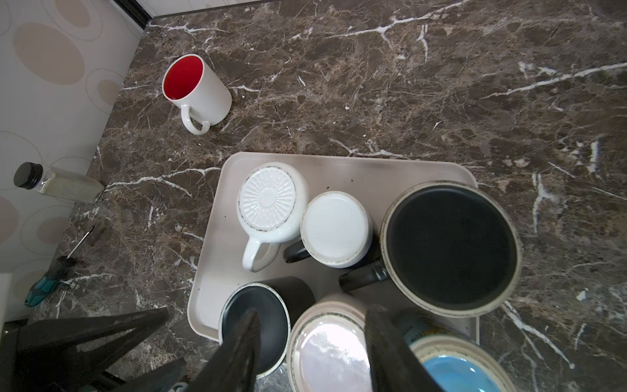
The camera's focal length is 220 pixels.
Input: Q: distance between pixel (540,24) and pixel (258,326), in metres? No need to be exact. Leave out the unit.
Output: 0.50
Input: Which is nearer in depth, pixel (566,359) or pixel (540,24)?
Output: pixel (566,359)
Input: Estimate depth: pixel (340,164). Use metres. No need to be exact. Leave out the unit.
Output: 0.34
Input: Please tell me the depth of pixel (279,275) as seen from the camera. Use metres. No need to be exact. Leave out the unit.
Output: 0.32
